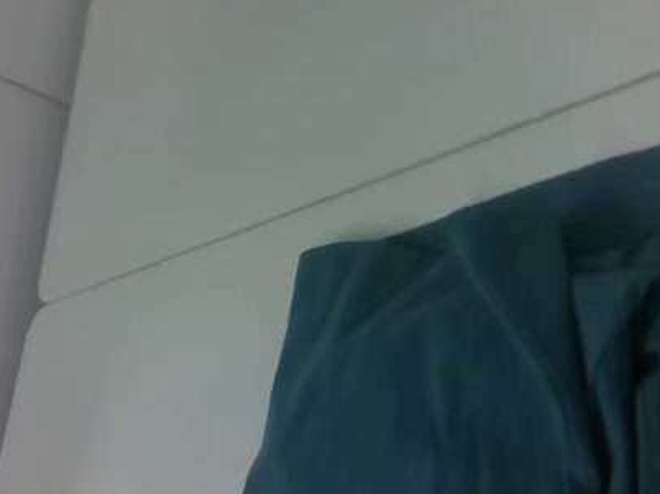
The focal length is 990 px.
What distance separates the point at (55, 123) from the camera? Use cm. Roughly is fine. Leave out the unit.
105
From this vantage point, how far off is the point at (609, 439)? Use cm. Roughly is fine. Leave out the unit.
36
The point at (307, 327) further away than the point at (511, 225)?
yes
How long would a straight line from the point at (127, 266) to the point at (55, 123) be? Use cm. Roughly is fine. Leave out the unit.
32
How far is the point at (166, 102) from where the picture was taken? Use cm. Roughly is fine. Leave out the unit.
83
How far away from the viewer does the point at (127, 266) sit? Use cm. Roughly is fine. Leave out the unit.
79
